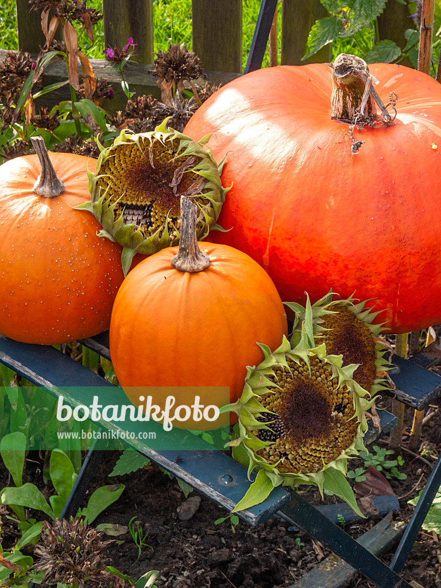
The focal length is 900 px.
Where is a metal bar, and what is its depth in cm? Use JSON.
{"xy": [83, 480], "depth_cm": 125.3}
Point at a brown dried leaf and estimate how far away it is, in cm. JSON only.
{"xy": [72, 53], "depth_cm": 144.9}
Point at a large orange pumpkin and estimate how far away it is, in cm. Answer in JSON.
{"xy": [193, 324], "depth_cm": 99.4}
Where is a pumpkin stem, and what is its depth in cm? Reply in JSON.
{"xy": [189, 242], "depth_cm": 100.0}
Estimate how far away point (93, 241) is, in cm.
111.0
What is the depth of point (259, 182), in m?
1.106
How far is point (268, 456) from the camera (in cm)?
96.5
